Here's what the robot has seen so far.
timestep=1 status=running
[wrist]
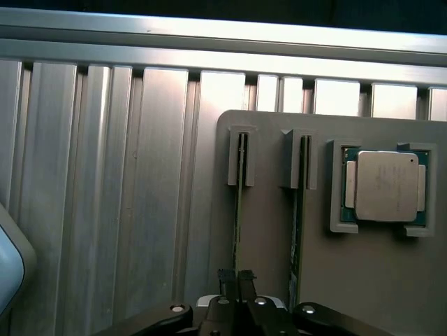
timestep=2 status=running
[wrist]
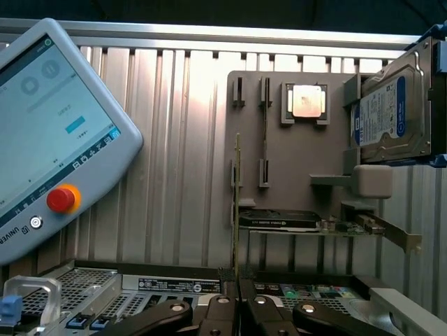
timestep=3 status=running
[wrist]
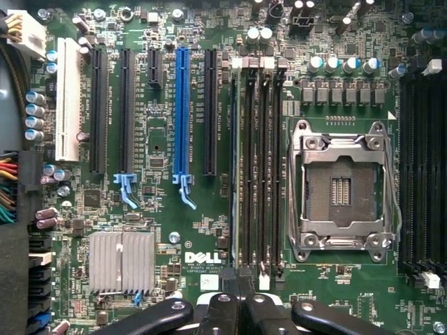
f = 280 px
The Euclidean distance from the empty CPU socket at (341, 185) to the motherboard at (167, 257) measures 0.14 meters.
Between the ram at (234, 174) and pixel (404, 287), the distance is 0.15 meters.
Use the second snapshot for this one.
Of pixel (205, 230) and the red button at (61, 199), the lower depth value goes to the red button at (61, 199).
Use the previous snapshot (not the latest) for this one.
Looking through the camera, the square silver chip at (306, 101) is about 0.36 meters away.
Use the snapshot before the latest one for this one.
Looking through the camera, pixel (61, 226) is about 0.35 meters away.
